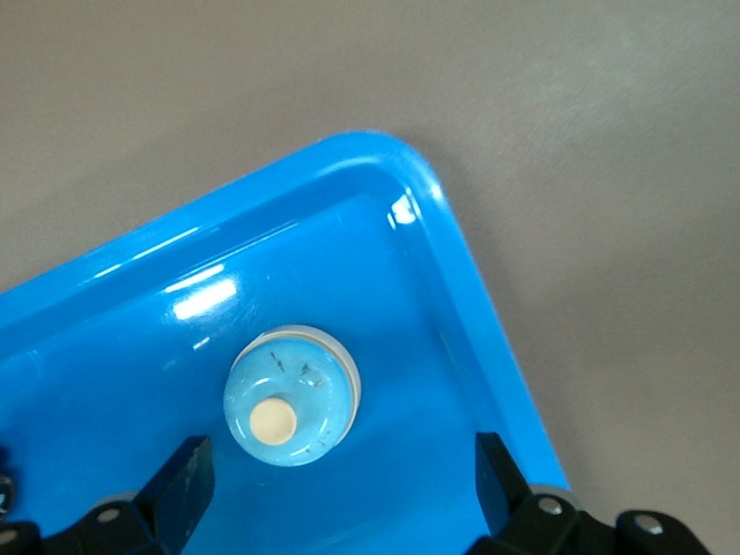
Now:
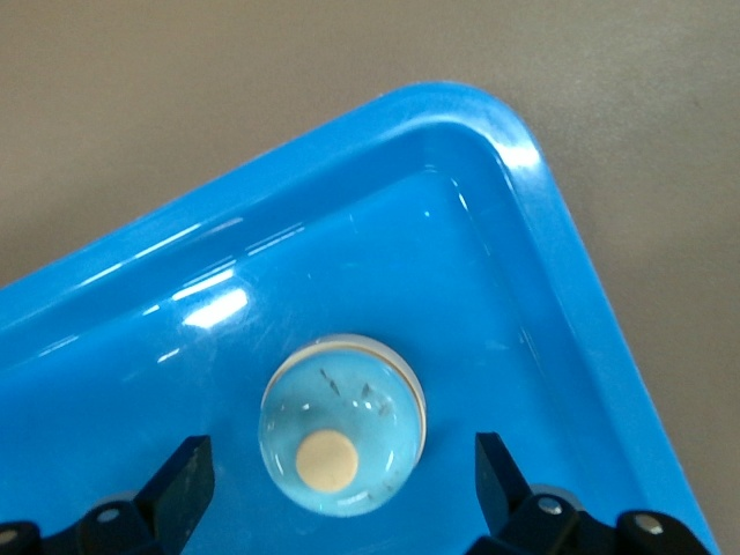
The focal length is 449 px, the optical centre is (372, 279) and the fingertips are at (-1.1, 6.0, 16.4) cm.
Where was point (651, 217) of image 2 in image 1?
[540, 236]
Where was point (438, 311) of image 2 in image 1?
[370, 308]
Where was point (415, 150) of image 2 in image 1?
[350, 182]
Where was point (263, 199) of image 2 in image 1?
[230, 217]
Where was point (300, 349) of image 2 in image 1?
[260, 336]
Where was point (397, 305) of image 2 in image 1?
[338, 302]
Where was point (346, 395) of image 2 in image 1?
[289, 372]
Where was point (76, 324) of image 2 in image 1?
[86, 311]
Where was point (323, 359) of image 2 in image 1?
[274, 344]
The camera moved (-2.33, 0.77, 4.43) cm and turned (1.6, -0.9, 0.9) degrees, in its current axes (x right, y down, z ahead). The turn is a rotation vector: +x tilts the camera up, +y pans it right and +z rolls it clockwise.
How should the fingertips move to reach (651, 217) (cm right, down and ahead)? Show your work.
In image 1: (540, 236)
Lens distortion: small
With the camera's turn undone = (540, 236) rotated by (-1.6, 0.9, -0.9) degrees = (547, 246)
Parallax in x = 547 - 651 = -104 px
Pixels from centre = 547 - 372 = 175 px
Depth = (focal length * move right - pixels from centre * move ahead) / parallax = (449 * (-2.33) - 175 * 4.43) / (-104) = (-1046.17 - 775.25) / (-104) = -1821.42 / (-104) = 17.5 cm
Right of the camera = (x - centre x) * depth / focal length = (651 - 372) * 17.5 / 449 = 10.9 cm
Down from the camera = (y - centre y) * depth / focal length = (217 - 279) * 17.5 / 449 = -2.4 cm
Offset = (right, down, depth) - fingertips = (10.9, -2.4, 17.5) - (-1.1, 6.0, 16.4) = (12.0, -8.4, 1.1) cm
Between the fingers? no
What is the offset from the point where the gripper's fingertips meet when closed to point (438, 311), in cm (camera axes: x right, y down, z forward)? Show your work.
In image 1: (370, 308)
Lens distortion: small
With the camera's turn undone = (370, 308) rotated by (-1.6, 0.9, -0.9) degrees = (378, 321)
Parallax in x = 378 - 438 = -60 px
Pixels from centre = 378 - 372 = 6 px
Depth = (focal length * move right - pixels from centre * move ahead) / parallax = (449 * (-2.33) - 6 * 4.43) / (-60) = (-1046.17 - 26.58) / (-60) = -1072.75 / (-60) = 17.9 cm
Right of the camera = (x - centre x) * depth / focal length = (438 - 372) * 17.9 / 449 = 2.6 cm
Down from the camera = (y - centre y) * depth / focal length = (311 - 279) * 17.9 / 449 = 1.3 cm
Offset = (right, down, depth) - fingertips = (2.6, 1.3, 17.9) - (-1.1, 6.0, 16.4) = (3.7, -4.7, 1.5) cm
Between the fingers? no
